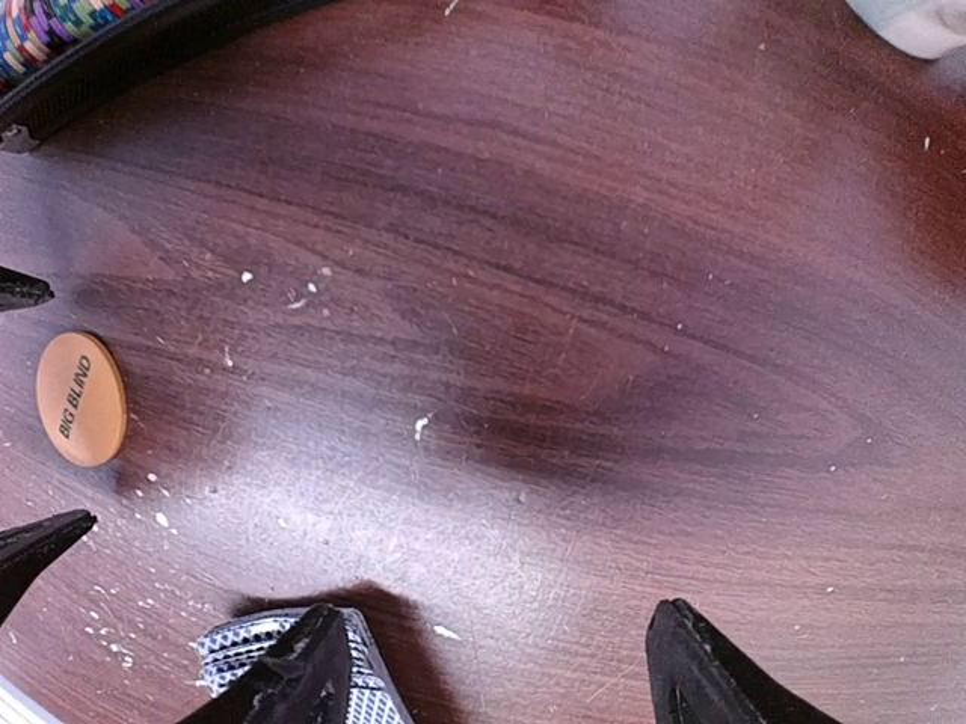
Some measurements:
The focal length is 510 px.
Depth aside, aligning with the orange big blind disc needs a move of 0.146m left and 0.017m up.
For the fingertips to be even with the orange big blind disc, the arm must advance 0.061m.
